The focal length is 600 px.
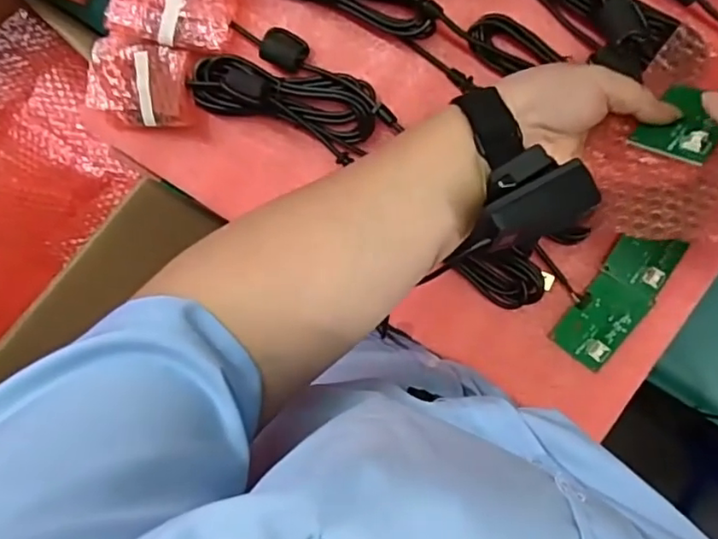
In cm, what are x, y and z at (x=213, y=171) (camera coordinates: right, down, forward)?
(-11.5, -7.8, 48.2)

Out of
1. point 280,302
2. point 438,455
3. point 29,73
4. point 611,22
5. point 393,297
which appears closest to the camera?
point 438,455

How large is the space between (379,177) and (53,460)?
7.56 inches

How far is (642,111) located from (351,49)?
0.22m

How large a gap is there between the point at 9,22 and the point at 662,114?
0.79 meters

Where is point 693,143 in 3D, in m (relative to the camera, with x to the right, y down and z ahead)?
(0.194, -0.073, 0.336)

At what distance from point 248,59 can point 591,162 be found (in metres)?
0.27

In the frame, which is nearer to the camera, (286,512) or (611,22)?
(286,512)

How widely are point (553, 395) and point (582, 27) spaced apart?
272 mm

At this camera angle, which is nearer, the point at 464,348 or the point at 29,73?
the point at 464,348

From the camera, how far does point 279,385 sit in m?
0.30

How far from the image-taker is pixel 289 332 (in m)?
0.29

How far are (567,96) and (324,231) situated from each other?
0.16 meters

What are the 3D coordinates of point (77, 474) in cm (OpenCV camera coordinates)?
(-9.0, 6.6, 19.8)

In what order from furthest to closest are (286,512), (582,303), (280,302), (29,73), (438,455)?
1. (29,73)
2. (582,303)
3. (280,302)
4. (438,455)
5. (286,512)

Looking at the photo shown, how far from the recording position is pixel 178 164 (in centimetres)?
49.4

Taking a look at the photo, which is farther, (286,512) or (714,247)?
(714,247)

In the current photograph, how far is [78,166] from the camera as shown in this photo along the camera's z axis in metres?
0.75

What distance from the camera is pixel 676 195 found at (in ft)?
1.05

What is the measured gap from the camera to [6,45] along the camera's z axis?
2.558ft

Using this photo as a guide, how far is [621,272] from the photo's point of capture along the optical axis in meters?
0.43

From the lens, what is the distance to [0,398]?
0.24m

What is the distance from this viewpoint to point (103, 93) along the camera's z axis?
1.609 ft
